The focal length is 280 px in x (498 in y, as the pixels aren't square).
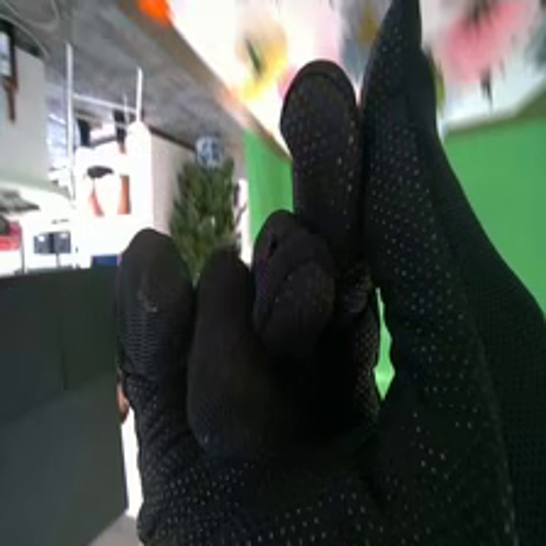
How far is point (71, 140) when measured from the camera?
1864mm

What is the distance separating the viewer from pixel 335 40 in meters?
0.198

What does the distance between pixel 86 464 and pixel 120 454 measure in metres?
0.080

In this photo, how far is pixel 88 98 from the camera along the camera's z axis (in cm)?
222.6

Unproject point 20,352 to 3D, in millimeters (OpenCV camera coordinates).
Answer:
(-489, 87, 524)

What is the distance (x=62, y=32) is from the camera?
1.658 metres

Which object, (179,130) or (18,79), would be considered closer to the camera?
(18,79)

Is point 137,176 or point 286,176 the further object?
point 137,176

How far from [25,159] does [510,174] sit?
8.175 ft

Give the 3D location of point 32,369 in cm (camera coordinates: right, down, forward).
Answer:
(-47.8, 10.9, 53.8)

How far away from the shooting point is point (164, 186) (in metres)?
2.968

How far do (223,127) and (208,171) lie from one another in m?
0.315

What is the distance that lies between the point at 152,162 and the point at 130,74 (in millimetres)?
869

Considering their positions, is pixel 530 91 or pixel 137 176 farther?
pixel 137 176

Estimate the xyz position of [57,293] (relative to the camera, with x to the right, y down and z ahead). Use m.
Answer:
(-0.467, 0.027, 0.583)

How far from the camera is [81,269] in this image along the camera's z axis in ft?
2.066

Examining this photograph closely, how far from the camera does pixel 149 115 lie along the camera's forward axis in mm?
2554

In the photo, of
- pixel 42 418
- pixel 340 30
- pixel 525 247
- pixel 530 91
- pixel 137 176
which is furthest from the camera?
pixel 137 176

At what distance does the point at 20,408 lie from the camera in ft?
1.700

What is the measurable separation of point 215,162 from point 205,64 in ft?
9.631

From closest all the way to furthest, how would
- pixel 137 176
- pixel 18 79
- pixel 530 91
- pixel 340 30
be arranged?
pixel 340 30 < pixel 530 91 < pixel 18 79 < pixel 137 176

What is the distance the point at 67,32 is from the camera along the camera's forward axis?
166.0cm

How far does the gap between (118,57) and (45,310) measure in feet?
5.467
